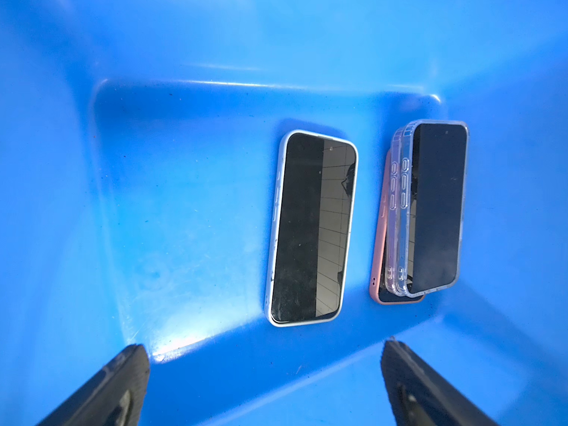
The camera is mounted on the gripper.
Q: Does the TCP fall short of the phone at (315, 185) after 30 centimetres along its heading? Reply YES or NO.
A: NO
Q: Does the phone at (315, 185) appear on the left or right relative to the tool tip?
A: With the gripper as reference, the phone at (315, 185) sits to the right.
